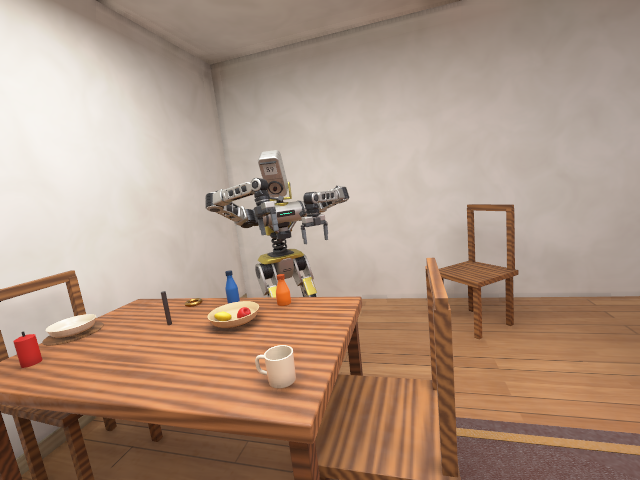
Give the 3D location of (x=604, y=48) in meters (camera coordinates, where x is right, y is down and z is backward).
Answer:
(2.279, -1.534, -2.512)

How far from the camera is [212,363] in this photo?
1008mm

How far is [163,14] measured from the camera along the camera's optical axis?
2.415m

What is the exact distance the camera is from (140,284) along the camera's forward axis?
237.4cm

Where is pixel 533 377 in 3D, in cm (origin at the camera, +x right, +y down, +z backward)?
(128.3, 82.6, -188.4)

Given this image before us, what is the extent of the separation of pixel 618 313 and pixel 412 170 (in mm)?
2035

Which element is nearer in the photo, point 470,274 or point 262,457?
point 262,457

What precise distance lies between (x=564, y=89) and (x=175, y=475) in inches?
149.76

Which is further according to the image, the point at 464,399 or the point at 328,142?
the point at 328,142

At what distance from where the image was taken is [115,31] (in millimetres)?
2301

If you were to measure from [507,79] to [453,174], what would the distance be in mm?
889

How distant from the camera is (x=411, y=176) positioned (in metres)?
3.084

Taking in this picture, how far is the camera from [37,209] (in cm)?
174.9

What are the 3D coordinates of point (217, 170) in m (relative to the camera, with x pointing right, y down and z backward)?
(-1.120, -0.759, -3.426)

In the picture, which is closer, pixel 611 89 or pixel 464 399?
pixel 464 399

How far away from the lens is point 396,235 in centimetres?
323.3

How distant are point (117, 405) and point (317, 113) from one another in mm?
2977

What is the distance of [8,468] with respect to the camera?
1.147 metres

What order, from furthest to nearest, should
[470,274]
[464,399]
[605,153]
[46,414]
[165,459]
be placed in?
[605,153], [470,274], [464,399], [165,459], [46,414]

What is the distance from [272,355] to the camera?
35.04 inches

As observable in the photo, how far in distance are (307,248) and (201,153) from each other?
1.479m

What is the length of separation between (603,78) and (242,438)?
3711 mm

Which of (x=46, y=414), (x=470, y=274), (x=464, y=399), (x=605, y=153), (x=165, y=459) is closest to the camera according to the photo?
(x=46, y=414)
